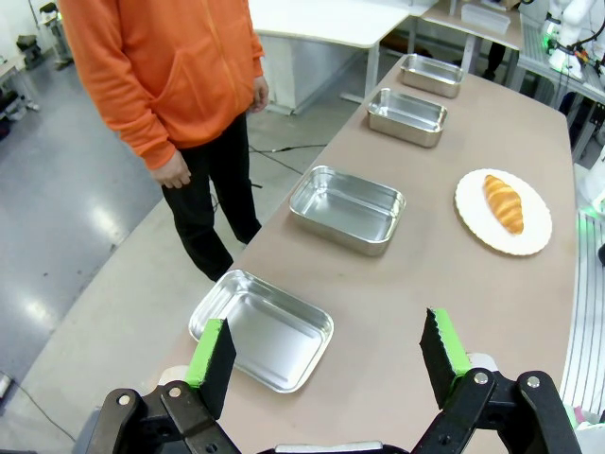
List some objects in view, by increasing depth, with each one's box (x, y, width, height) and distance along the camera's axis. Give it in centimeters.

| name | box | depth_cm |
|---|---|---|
| rectangular metal tray | [189, 270, 145, 123] | 49.3 |
| croissant | [483, 175, 41, 60] | 59.1 |
| white plate | [455, 168, 97, 87] | 61.4 |
| rectangular metal tray | [290, 166, 116, 89] | 61.6 |
| rectangular metal tray | [368, 88, 79, 60] | 80.0 |
| rectangular metal tray | [400, 54, 64, 44] | 93.8 |
| white table | [249, 0, 184, 96] | 124.5 |
| clear plastic container | [461, 4, 49, 30] | 130.6 |

